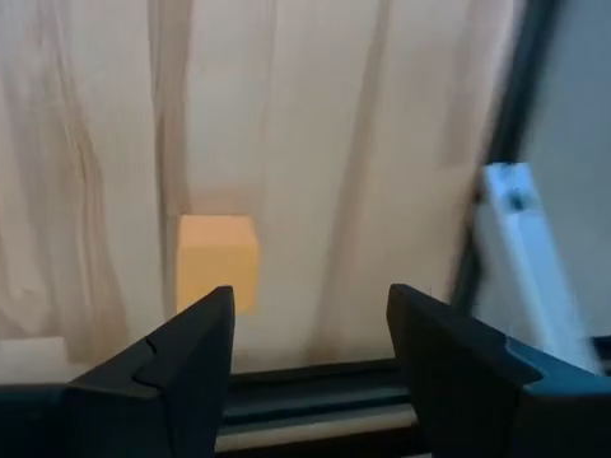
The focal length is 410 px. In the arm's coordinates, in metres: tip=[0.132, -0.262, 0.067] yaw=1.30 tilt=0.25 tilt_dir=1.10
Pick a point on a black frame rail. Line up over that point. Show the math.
Black frame rail: pixel (372, 381)
Going straight down, the gripper lands at: (255, 213)
Gap right in the picture ≈ 0.059 m
Gap up in the picture ≈ -0.096 m
Picture right, in the arm's axes = (cos(yaw), sin(yaw)) = (cos(1.30), sin(1.30)) = (0.267, 0.964)
Picture up, in the arm's axes = (-sin(yaw), cos(yaw)) = (-0.964, 0.267)
Move = gap right × picture right + gap up × picture up = 0.059 × (0.267, 0.964) + (-0.096) × (-0.964, 0.267) = (0.108, 0.031) m
Goal = tip + move = (0.132, -0.262) + (0.108, 0.031) = (0.240, -0.231) m
Length of the move = √(0.108² + 0.031²) = 0.112 m
Lined up before the move (within 0.02 m)? 0.112 ≥ 0.02, so no
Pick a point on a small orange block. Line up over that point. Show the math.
Small orange block: pixel (215, 260)
Going straight down, the gripper lands at: (255, 213)
Gap right in the picture ≈ -0.021 m
Gap up in the picture ≈ -0.008 m
Picture right, in the arm's axes = (cos(yaw), sin(yaw)) = (cos(1.30), sin(1.30)) = (0.267, 0.964)
Picture up, in the arm's axes = (-sin(yaw), cos(yaw)) = (-0.964, 0.267)
Move = gap right × picture right + gap up × picture up = -0.021 × (0.267, 0.964) + (-0.008) × (-0.964, 0.267) = (0.002, -0.022) m
Goal = tip + move = (0.132, -0.262) + (0.002, -0.022) = (0.134, -0.284) m
Length of the move = √(0.002² + (-0.022)²) = 0.022 m
Lined up before the move (within 0.02 m)? 0.022 ≥ 0.02, so no
